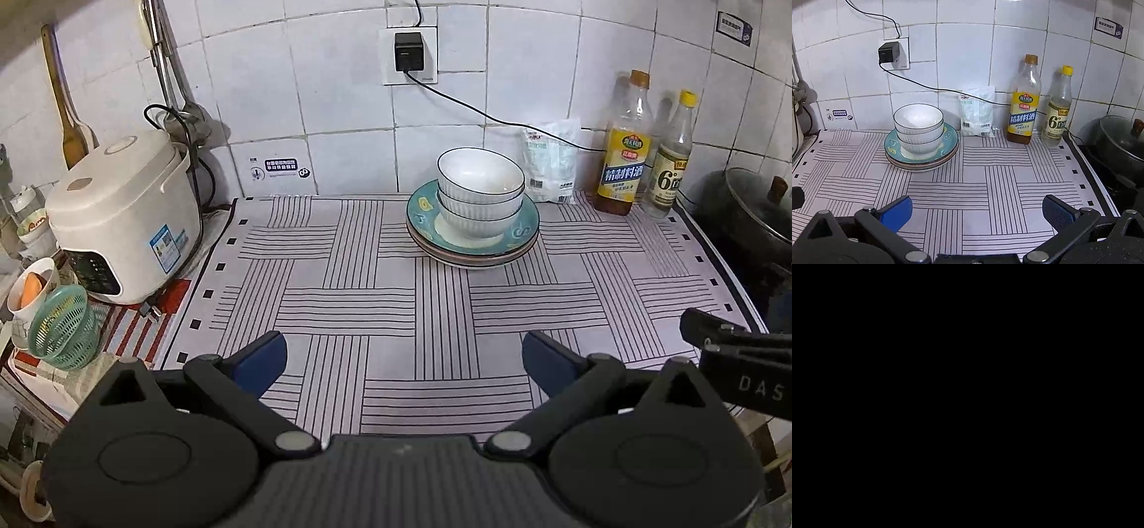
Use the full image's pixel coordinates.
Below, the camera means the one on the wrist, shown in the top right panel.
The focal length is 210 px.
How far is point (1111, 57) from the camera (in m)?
0.49
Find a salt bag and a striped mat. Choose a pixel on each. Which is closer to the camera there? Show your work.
Salt bag: at (977, 111), depth ≈ 56.2 cm
Striped mat: at (979, 180), depth ≈ 48.4 cm
Depths: 48.4 < 56.2
Closer: striped mat
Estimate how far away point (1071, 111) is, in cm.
62.0
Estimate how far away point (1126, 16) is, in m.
0.40
